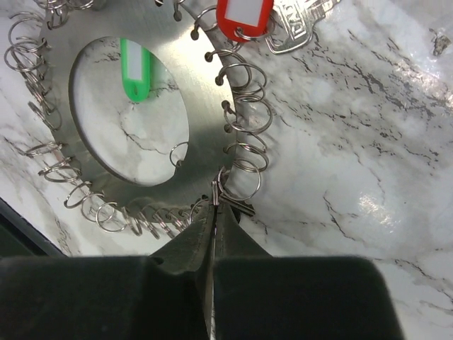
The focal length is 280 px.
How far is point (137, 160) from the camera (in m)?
0.18
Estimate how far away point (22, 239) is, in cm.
27.0
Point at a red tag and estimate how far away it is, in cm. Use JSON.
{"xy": [249, 15], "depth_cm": 11.6}
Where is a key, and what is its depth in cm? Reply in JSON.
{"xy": [299, 15], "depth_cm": 11.7}
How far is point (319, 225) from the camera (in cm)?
14.9
